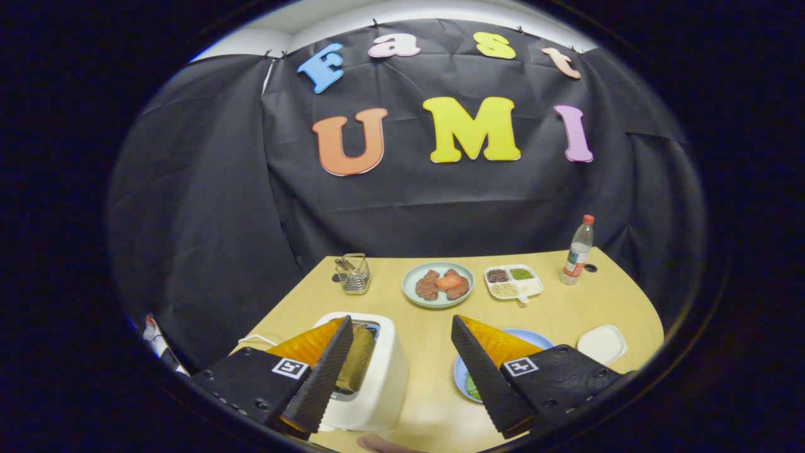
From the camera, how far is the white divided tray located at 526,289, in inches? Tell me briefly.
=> 18.5 inches.
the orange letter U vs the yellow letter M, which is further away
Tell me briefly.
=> The orange letter U, I'd say.
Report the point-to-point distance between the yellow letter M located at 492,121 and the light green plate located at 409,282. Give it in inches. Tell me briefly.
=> Around 29.3 inches, point to point.
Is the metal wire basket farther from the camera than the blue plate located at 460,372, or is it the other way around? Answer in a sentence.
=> That would be the metal wire basket.
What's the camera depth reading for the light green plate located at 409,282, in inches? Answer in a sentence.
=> It's 22.9 inches away.
